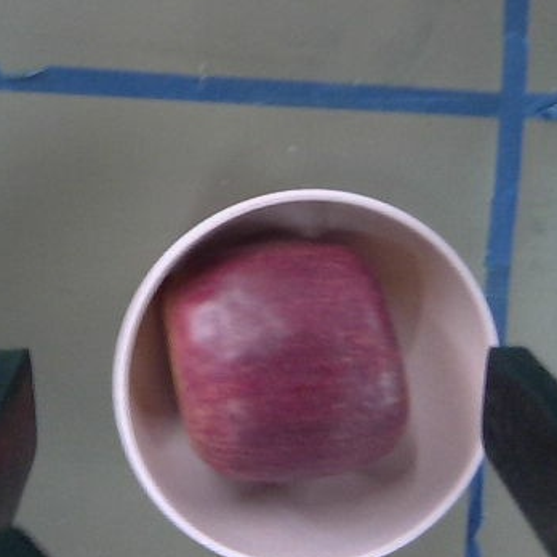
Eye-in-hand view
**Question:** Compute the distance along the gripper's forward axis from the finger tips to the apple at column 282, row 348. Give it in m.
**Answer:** Around 0.054 meters forward.

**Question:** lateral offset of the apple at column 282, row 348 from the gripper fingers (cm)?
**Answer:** Maybe 1.0 centimeters to the right.

